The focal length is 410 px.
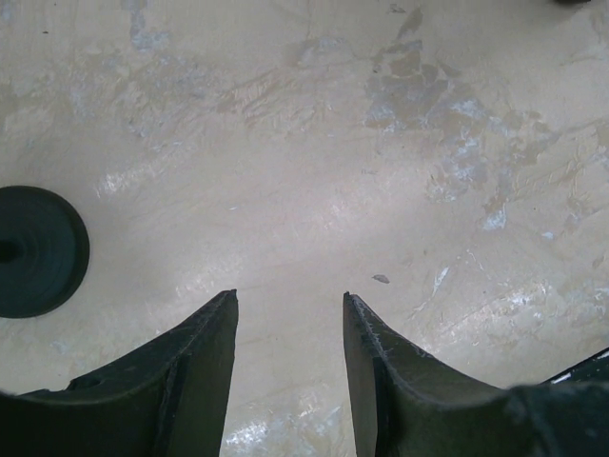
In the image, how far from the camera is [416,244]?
1.141 feet

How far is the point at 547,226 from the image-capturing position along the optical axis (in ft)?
1.144

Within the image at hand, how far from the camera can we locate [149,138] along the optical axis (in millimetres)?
354

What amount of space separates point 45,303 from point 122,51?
223 mm

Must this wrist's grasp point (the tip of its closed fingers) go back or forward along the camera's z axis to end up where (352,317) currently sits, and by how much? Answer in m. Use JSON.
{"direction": "back", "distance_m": 0.029}

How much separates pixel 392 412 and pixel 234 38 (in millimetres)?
361

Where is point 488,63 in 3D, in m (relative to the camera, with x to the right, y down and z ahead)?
(0.163, -0.146, 0.358)

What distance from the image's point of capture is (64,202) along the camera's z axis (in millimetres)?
345

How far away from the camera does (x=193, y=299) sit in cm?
34.5

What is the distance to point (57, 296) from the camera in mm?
334

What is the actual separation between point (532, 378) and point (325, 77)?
12.34 inches

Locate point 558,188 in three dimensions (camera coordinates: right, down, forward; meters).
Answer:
(0.222, -0.035, 0.351)

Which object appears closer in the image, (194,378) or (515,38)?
(194,378)

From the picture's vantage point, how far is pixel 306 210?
350 mm

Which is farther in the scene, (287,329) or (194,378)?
(287,329)

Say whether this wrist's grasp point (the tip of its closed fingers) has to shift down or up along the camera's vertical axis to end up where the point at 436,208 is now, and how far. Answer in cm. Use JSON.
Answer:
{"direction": "up", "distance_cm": 4.3}

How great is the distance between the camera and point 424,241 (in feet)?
1.142

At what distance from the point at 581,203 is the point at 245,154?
0.973 ft

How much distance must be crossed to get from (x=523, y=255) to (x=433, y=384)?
0.325 m

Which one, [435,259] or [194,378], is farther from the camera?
[435,259]

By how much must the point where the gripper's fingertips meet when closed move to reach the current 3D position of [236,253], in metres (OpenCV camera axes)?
(-0.052, -0.004, 0.199)

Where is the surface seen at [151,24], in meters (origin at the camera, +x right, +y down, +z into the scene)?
(-0.134, -0.179, 0.361)

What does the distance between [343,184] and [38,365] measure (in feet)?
0.977

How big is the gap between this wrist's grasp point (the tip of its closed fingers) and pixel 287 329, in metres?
0.204

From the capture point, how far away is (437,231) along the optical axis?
0.349m
